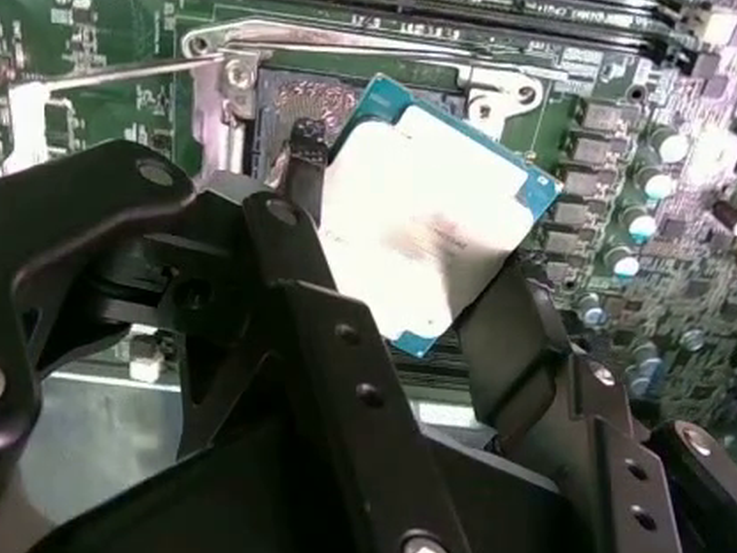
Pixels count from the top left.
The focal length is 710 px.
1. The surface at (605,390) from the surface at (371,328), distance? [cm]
4.9 cm
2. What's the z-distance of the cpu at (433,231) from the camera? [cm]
14.5 cm
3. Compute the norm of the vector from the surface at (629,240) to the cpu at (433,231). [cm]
11.0 cm
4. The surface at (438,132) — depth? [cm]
13.5 cm
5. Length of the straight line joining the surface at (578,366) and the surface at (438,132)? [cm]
5.1 cm
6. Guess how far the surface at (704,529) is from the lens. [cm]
10.1 cm
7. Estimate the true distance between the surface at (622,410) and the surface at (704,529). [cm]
2.0 cm
